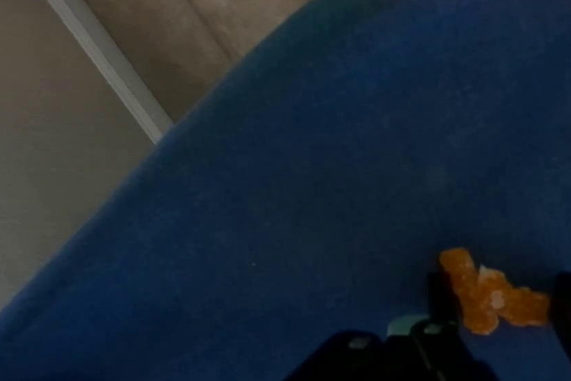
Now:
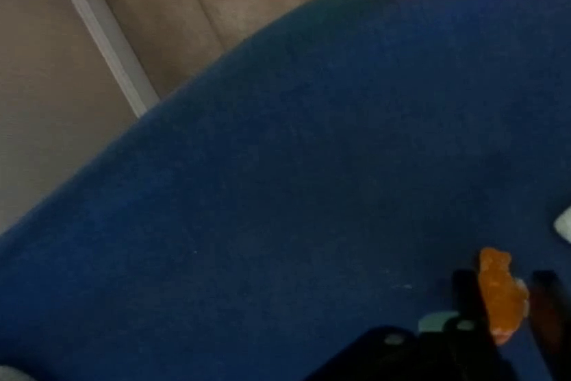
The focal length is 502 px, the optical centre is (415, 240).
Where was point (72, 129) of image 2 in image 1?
[66, 130]
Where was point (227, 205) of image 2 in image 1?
[282, 212]
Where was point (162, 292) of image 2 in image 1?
[224, 310]
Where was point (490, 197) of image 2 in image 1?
[569, 173]
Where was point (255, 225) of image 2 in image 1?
[315, 230]
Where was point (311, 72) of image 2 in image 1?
[360, 55]
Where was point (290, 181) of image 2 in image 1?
[348, 179]
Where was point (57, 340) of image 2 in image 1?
[120, 371]
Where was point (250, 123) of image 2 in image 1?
[297, 120]
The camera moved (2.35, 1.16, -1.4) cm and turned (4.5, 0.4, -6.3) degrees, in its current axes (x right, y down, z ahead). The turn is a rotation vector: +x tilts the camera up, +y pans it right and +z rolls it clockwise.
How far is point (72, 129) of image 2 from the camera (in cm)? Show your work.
Same point in image 1: (66, 130)
Lens distortion: small
With the camera's turn undone = (66, 130) rotated by (-4.5, -0.4, 6.3) degrees = (79, 133)
Shift in x = 79 - 72 = 7 px, too small to triangulate
Estimated depth: about 101.0 cm
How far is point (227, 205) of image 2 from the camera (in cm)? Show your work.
Same point in image 1: (282, 212)
Lens distortion: small
With the camera's turn undone = (282, 212) rotated by (-4.5, -0.4, 6.3) degrees = (280, 237)
Shift in x = 280 - 227 = 53 px
Pixels from centre = 280 - 415 = -135 px
Depth = (focal length * move right - pixels from centre * move ahead) / shift = (502 * 2.35 - (-135) * (-1.4)) / 53 = (1179.7 - 189) / 53 = 990.7 / 53 = 18.7 cm
